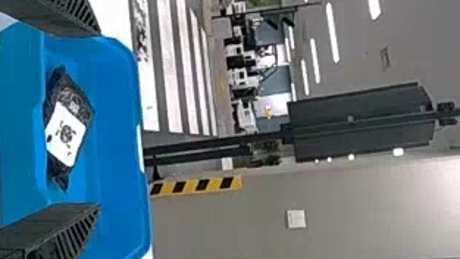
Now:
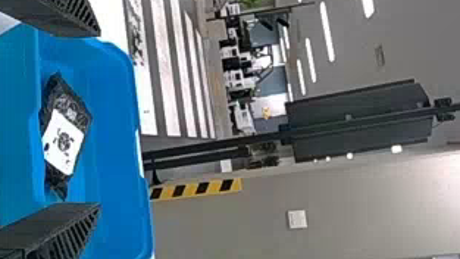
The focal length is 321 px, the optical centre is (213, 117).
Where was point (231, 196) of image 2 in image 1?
[231, 194]
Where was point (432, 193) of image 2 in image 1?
[433, 197]
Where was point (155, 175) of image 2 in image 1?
[155, 171]
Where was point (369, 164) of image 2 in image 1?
[370, 165]
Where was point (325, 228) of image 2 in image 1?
[324, 229]
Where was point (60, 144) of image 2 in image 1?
[63, 136]
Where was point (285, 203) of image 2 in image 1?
[285, 203]
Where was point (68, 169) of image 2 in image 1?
[69, 161]
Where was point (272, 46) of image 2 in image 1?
[277, 45]
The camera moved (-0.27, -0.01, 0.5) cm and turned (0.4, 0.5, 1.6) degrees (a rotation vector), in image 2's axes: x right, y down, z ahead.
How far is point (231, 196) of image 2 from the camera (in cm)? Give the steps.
In image 1: (231, 194)
Lens distortion: small
With the camera's turn undone = (231, 194) rotated by (-0.4, -0.5, -1.6) degrees = (230, 196)
Parallax in x = 230 − 231 = -1 px, too small to triangulate
Depth by eye ≈ 241.9 cm
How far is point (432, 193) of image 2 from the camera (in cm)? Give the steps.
In image 1: (433, 197)
Lens distortion: small
With the camera's turn undone = (433, 197) rotated by (-0.4, -0.5, -1.6) degrees = (431, 193)
Parallax in x = 431 − 432 = -1 px, too small to triangulate
Depth by eye ≈ 220.5 cm
